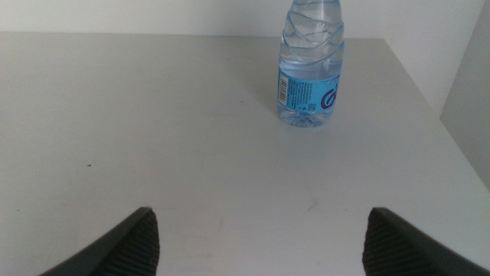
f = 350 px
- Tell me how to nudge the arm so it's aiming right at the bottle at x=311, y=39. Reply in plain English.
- 56 mm to the right and 44 mm up in the gripper's frame.
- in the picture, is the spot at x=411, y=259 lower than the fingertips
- Yes.
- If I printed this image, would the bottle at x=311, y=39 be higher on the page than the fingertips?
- Yes.
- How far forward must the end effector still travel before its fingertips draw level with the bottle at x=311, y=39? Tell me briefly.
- The bottle at x=311, y=39 is 241 mm ahead.
